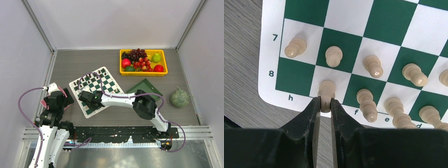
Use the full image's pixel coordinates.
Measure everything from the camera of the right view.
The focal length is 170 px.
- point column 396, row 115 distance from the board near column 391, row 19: 0.086 metres.
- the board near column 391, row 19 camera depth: 0.146 metres.
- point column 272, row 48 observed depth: 0.157 metres.
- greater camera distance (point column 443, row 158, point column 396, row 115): Point column 396, row 115.
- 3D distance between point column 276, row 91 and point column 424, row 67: 0.152 metres.
